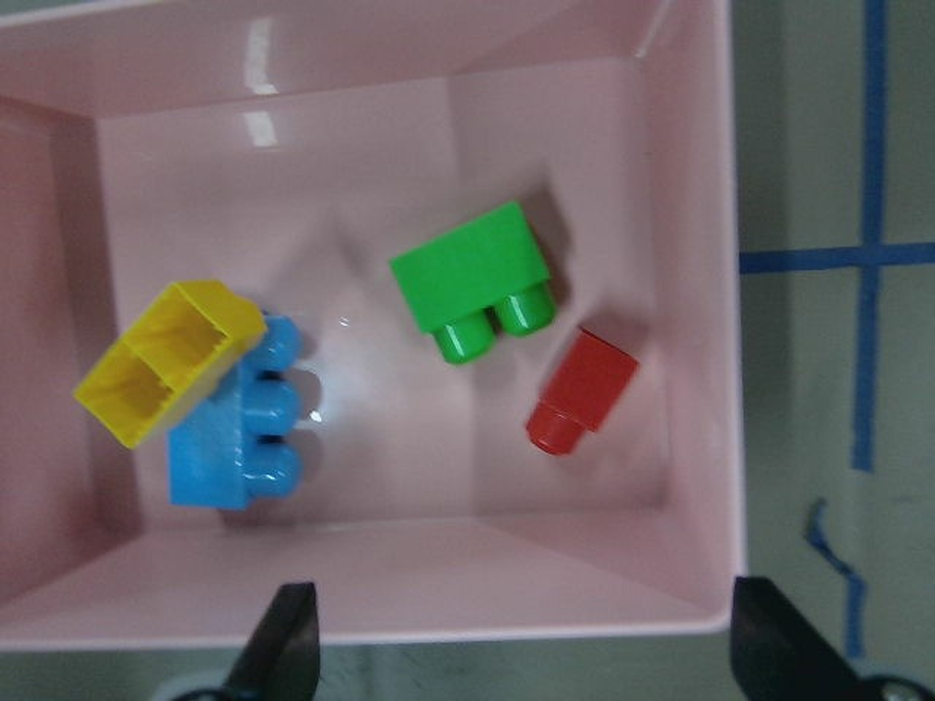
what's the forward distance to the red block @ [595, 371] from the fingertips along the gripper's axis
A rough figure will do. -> Something like 0.15 m.
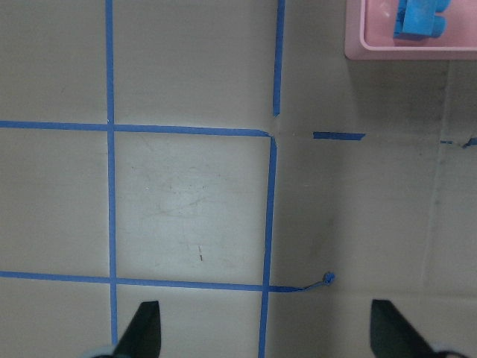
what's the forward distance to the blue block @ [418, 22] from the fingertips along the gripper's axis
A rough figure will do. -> Something like 0.31 m.
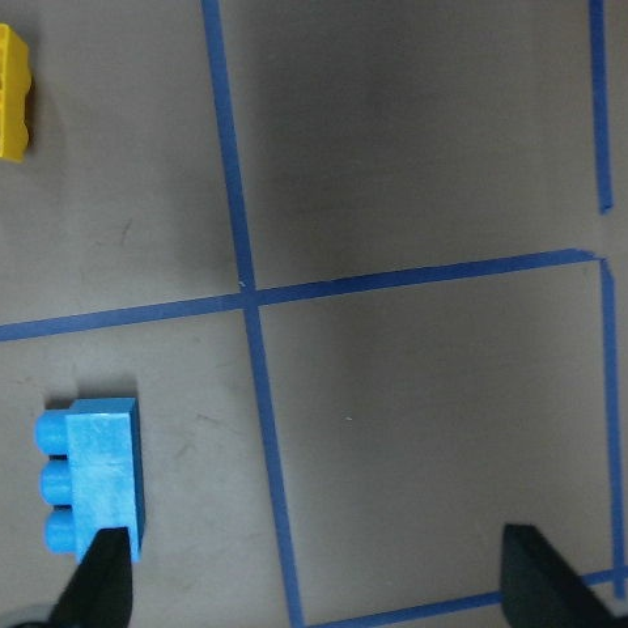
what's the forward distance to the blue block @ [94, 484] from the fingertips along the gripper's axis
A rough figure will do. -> Something like 0.20 m.
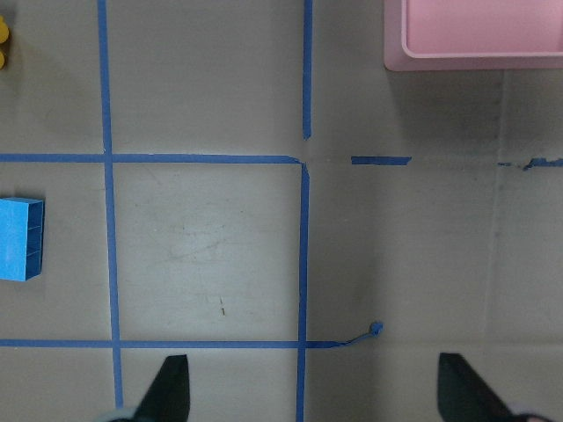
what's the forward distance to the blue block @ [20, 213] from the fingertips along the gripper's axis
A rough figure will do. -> Something like 0.31 m.
